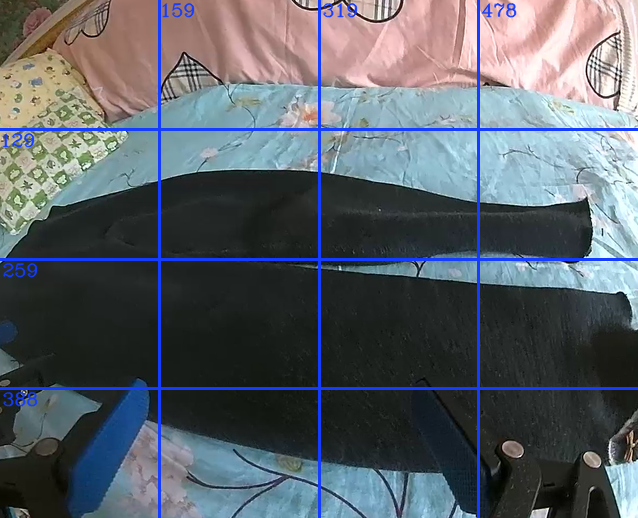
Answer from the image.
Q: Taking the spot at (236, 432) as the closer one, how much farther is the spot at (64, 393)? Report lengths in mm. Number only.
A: 39
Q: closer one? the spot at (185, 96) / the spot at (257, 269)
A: spot at (257, 269)
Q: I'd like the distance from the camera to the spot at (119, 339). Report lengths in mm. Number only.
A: 205
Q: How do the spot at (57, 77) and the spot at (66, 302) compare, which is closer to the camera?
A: spot at (66, 302)
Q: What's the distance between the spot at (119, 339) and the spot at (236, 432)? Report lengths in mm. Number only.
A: 124
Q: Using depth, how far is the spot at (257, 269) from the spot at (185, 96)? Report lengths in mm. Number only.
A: 572
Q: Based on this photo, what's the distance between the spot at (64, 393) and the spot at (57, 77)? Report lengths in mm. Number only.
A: 815
